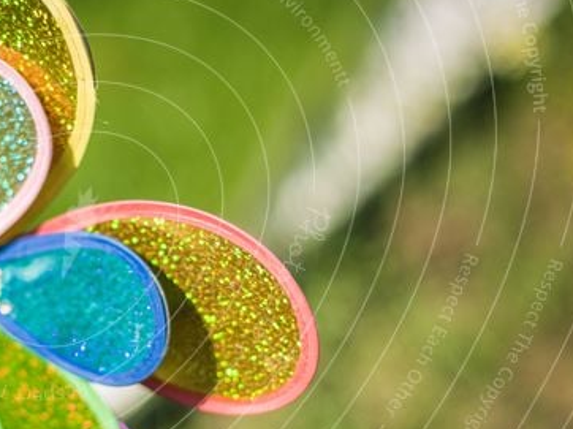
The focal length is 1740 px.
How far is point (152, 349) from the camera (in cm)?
64.6
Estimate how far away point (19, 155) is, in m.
0.637
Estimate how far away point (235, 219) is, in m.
0.673
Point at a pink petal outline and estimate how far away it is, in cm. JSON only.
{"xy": [260, 257], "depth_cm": 65.7}
